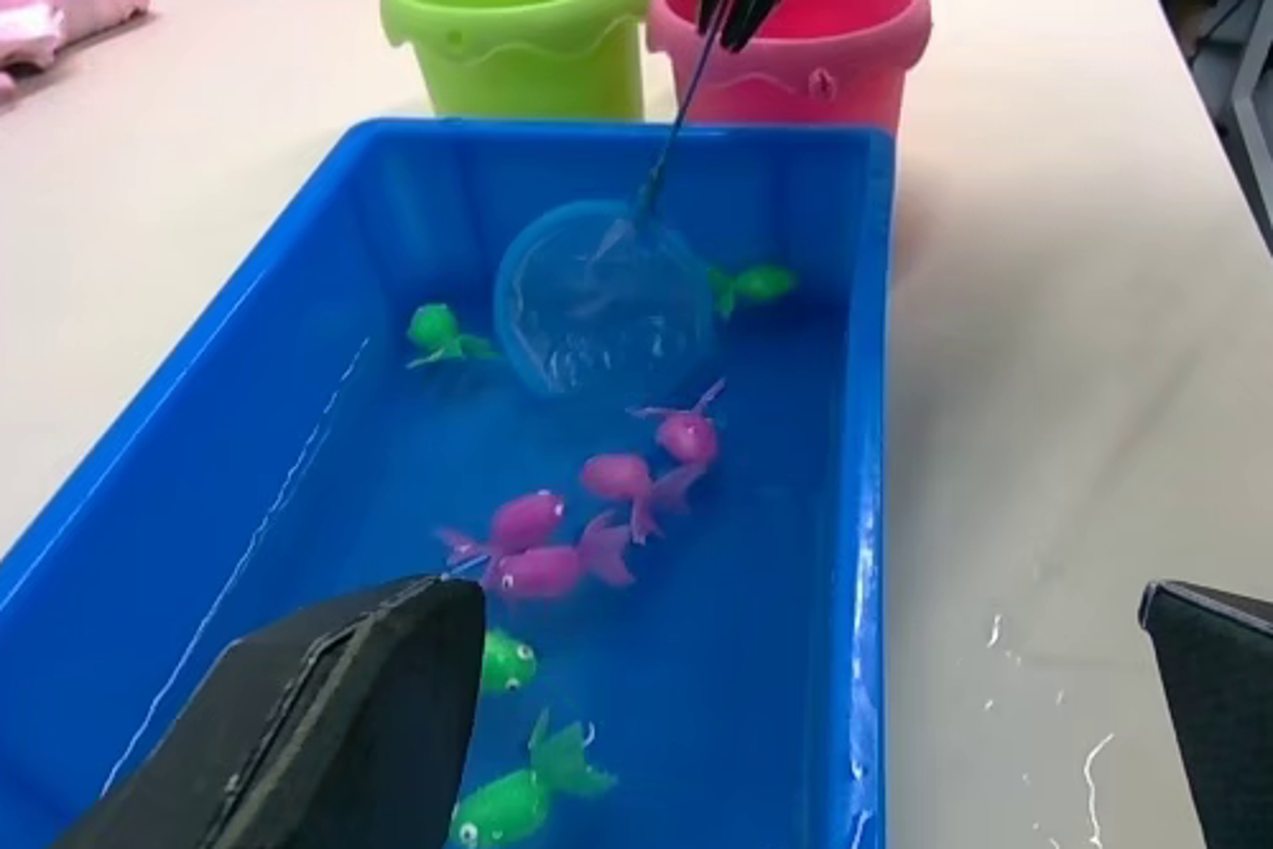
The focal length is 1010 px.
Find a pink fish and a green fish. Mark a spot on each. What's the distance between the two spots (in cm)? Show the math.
Pink fish: pixel (552, 569), depth ≈ 27.5 cm
Green fish: pixel (769, 281), depth ≈ 36.0 cm
Difference across the image ≈ 11.7 cm
Depth difference = 36.0 - 27.5 = 8.5 cm
Distance = √(difference across the image² + depth difference²) = √(11.7² + 8.5²) = 14.5 cm
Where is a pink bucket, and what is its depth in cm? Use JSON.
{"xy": [830, 57], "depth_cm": 36.7}
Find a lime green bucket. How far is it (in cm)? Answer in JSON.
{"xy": [524, 31], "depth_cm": 39.6}
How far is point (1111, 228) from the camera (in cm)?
44.9
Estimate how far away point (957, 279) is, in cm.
41.8
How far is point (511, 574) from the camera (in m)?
0.274
